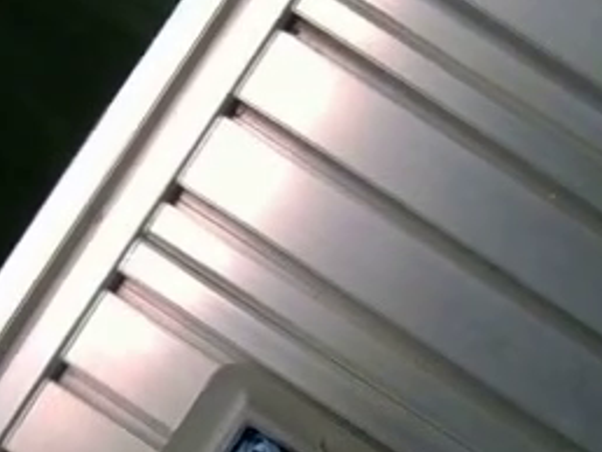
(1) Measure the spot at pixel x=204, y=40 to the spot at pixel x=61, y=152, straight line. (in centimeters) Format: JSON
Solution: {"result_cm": 82.5}
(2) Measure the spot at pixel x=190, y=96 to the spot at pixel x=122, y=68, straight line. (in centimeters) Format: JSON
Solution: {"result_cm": 83.0}
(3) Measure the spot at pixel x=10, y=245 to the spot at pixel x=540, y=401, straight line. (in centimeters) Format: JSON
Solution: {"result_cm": 90.5}
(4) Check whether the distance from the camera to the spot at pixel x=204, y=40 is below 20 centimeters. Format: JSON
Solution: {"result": false}
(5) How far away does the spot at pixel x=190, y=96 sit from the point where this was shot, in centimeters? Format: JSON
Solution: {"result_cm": 35.4}
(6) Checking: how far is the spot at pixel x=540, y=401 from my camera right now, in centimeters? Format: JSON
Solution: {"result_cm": 34.5}
